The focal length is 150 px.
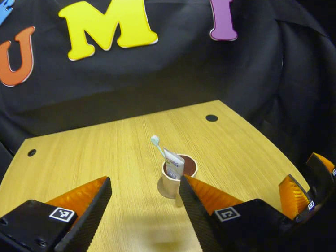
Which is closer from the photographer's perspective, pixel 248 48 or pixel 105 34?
pixel 105 34

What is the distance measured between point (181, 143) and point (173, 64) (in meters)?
0.26

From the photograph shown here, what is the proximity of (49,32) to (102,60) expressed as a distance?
0.19 metres

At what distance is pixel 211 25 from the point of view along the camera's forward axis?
0.32m

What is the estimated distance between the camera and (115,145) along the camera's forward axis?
40.3cm

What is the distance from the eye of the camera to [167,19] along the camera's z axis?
0.898 ft

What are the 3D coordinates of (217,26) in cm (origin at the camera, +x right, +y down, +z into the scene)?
(17.1, -35.0, 33.0)

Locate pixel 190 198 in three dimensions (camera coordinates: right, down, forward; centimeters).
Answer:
(2.1, 6.7, 10.3)

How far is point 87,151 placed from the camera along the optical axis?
1.242ft

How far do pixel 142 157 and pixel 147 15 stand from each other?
0.43m

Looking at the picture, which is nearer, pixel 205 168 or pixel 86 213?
pixel 86 213

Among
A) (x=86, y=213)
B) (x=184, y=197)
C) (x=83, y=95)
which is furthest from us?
(x=83, y=95)

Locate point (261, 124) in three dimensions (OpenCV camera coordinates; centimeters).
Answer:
(48.2, -0.3, 62.4)

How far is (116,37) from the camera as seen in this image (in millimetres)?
275

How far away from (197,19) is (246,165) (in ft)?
1.54

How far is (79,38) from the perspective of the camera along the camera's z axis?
24.1 centimetres

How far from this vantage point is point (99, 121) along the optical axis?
1.474 ft

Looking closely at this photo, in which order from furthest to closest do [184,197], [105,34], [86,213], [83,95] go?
[83,95], [105,34], [184,197], [86,213]

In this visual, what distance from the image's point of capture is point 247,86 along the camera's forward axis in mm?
491

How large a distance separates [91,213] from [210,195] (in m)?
0.09

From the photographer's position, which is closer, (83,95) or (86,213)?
(86,213)

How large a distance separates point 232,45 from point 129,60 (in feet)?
1.15

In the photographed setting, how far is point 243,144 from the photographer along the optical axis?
401 millimetres
